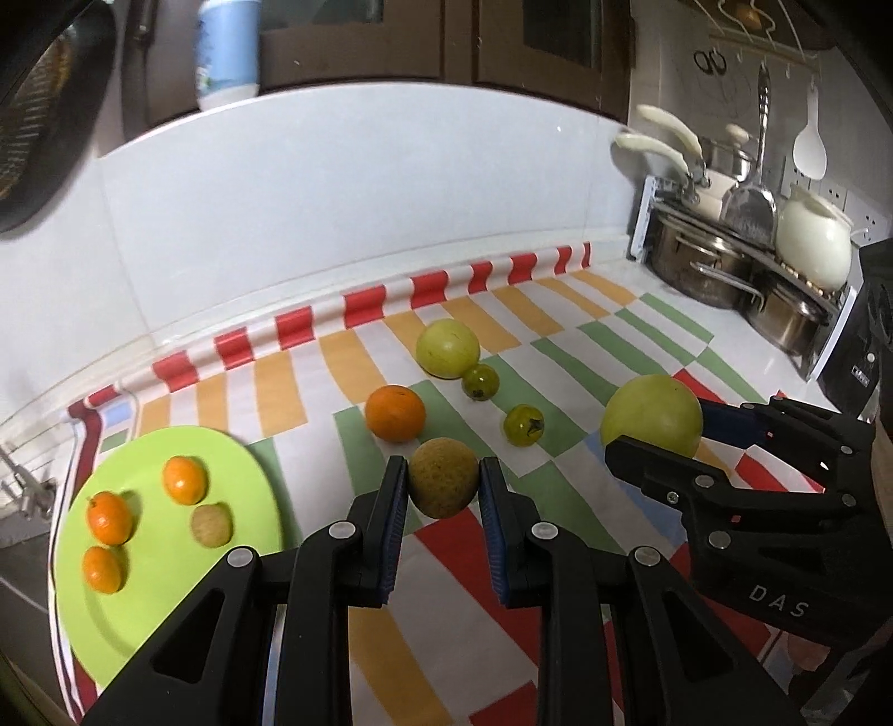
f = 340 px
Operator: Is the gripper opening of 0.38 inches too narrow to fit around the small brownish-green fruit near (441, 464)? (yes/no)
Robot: Yes.
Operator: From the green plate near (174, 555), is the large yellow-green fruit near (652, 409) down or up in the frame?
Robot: up
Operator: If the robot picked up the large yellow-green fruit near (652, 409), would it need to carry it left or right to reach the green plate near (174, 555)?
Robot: left
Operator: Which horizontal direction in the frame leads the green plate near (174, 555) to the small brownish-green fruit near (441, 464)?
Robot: right
